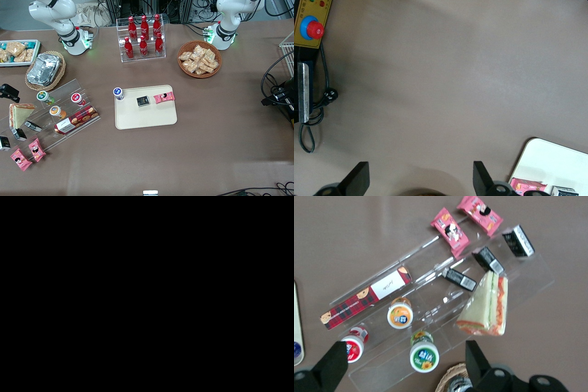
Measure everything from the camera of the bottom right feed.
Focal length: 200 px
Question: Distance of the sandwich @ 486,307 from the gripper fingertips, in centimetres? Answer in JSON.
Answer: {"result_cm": 26.1}

